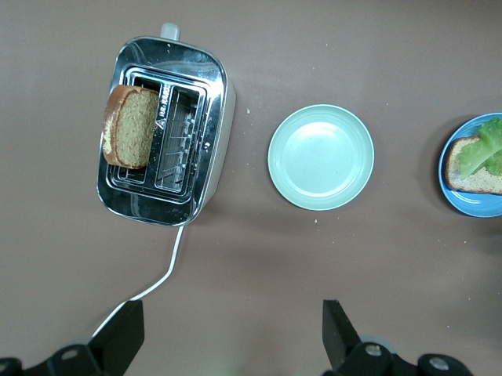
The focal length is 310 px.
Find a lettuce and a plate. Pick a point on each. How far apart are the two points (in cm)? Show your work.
Lettuce: pixel (483, 153), depth: about 56.0 cm
Plate: pixel (321, 152), depth: about 58.5 cm
Gap across the image: about 29.6 cm
Depth gap = 58.5 - 56.0 = 2.5 cm
Distance = sqrt(gap across the image^2 + depth gap^2) = sqrt(29.6^2 + 2.5^2) = 29.7 cm
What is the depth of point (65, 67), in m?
0.566
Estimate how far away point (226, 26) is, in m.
0.553
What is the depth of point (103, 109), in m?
0.579
